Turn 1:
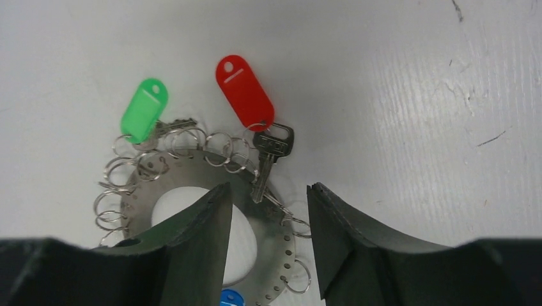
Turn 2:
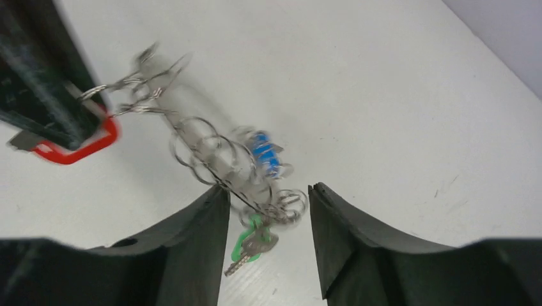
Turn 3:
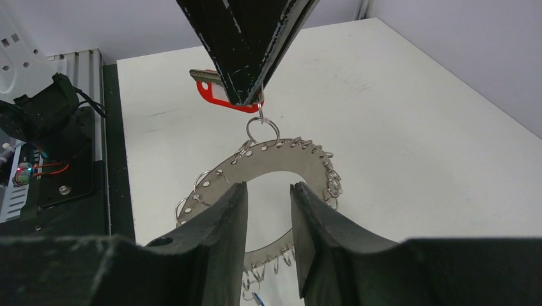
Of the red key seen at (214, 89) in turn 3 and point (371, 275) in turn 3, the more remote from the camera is the red key seen at (214, 89) in turn 3.
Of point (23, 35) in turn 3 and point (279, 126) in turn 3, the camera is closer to point (23, 35) in turn 3.
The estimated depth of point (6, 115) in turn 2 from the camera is 9.4 cm.
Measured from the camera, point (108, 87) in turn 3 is 56.5 cm away.
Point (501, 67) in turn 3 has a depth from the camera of 53.1 cm.
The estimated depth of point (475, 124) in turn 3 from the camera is 52.3 cm.
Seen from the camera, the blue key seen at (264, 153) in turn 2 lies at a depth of 34.6 cm.
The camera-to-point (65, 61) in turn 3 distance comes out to 59.7 cm.
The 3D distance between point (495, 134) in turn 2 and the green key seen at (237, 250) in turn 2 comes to 44.1 cm.
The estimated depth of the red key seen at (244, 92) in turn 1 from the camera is 16.8 cm.
